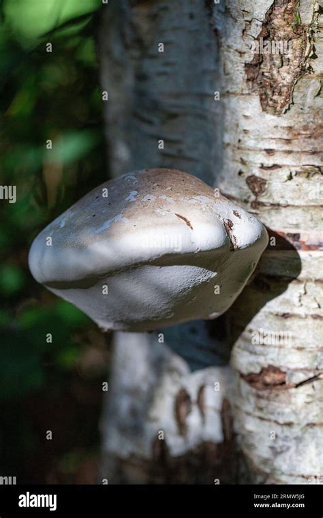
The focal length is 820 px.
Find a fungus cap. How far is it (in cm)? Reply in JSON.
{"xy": [149, 251], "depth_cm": 48.5}
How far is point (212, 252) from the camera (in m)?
0.496
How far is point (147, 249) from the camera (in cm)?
48.6
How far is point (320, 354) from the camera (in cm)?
59.8
